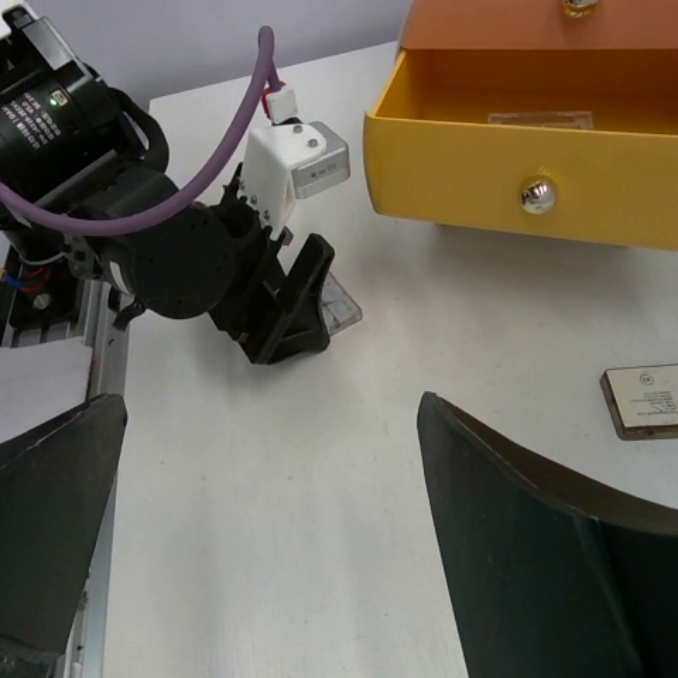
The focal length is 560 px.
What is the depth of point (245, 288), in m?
0.382
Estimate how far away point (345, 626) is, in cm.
33.7
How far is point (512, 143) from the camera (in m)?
0.318
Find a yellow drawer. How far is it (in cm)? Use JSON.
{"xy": [449, 177], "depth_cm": 35.3}
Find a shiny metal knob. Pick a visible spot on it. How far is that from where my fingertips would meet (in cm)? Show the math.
Where the fingertips would meet: pixel (270, 409), depth ~ 14.9 cm
Shiny metal knob: pixel (534, 195), depth ~ 32.7 cm
Forward = object depth - fingertip depth = 32.7 - 14.9 = 17.8 cm
Right of the fingertips ~ 14.9 cm
Down from the fingertips ~ -10.7 cm
Distance = sqrt(forward**2 + right**2 + down**2) = sqrt(17.8**2 + 14.9**2 + (-10.7)**2) = 25.6 cm
